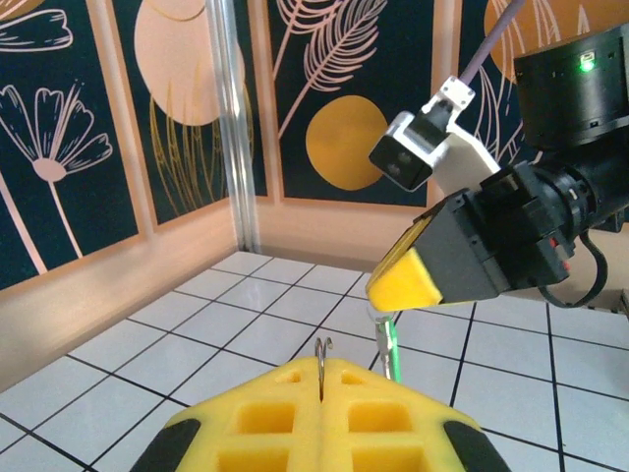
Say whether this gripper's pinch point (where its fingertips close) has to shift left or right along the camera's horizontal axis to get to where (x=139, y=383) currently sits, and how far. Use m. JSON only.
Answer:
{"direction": "left", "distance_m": 0.216}

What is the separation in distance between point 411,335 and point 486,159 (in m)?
0.354

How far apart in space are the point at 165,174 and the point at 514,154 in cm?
60.5

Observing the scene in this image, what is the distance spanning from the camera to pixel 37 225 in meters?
0.522

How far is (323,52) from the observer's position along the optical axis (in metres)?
0.714

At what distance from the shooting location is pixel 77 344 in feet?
1.874

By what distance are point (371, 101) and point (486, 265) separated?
554 mm

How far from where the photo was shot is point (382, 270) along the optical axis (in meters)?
0.232

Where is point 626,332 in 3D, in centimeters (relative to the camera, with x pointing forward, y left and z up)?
(51.7, -42.2, -12.7)

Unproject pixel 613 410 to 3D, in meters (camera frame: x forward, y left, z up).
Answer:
(0.398, -0.311, -0.178)

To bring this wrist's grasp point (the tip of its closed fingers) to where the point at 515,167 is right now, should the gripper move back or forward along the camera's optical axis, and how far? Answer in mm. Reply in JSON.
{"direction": "forward", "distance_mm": 113}

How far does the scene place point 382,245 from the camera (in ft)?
2.580

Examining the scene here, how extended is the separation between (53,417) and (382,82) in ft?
2.240

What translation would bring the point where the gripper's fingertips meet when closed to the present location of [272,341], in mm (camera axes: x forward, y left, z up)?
(452, 57, -111)

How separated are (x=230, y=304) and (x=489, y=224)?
0.501 m

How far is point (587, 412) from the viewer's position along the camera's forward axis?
397mm

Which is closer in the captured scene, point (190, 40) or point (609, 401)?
point (609, 401)

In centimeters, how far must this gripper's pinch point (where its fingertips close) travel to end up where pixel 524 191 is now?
17.0

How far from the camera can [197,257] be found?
2.635 feet

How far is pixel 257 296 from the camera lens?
0.666 metres

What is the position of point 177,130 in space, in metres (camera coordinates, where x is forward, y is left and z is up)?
(0.722, 0.252, 0.201)

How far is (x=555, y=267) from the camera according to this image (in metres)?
0.200

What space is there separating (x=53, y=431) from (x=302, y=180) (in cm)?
58.8

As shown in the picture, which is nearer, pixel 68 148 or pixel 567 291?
pixel 68 148

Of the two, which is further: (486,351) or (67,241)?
(67,241)

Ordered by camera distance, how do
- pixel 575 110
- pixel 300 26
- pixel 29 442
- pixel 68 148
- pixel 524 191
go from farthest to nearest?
1. pixel 300 26
2. pixel 68 148
3. pixel 29 442
4. pixel 575 110
5. pixel 524 191

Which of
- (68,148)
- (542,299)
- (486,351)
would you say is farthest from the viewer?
(542,299)
